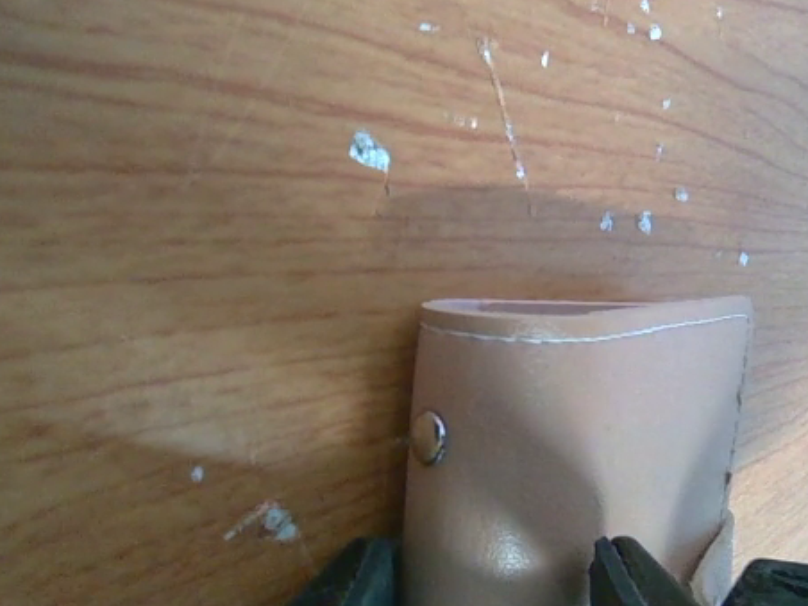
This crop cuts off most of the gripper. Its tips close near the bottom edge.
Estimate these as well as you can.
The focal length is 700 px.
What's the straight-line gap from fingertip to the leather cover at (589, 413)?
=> 1.1 inches
